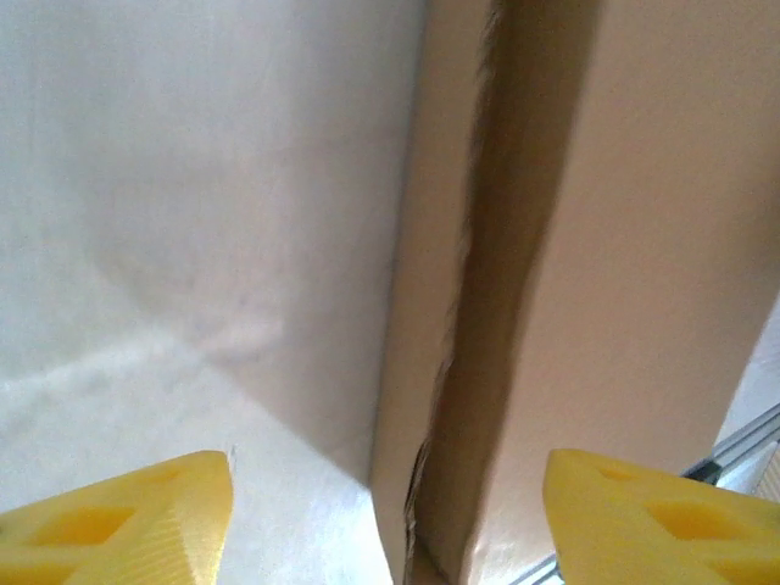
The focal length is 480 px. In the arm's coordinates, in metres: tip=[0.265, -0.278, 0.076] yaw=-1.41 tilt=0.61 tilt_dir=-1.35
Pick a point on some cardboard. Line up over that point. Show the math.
Cardboard: at (600, 167)
Where the gripper would land: (271, 352)
Error right in the picture ≈ 0.060 m
Error up in the picture ≈ 0.052 m
Picture right, in the arm's axes = (cos(yaw), sin(yaw)) = (cos(-1.41), sin(-1.41)) = (0.160, -0.987)
Picture up, in the arm's axes = (-sin(yaw), cos(yaw)) = (0.987, 0.160)
Move = error right × picture right + error up × picture up = 0.060 × (0.160, -0.987) + 0.052 × (0.987, 0.160) = (0.061, -0.051) m
New position = tip + move = (0.265, -0.278) + (0.061, -0.051) = (0.326, -0.329) m
Length of the move = √(0.061² + (-0.051)²) = 0.080 m
Already lined up (within 0.02 m)? 0.080 ≥ 0.02, so no
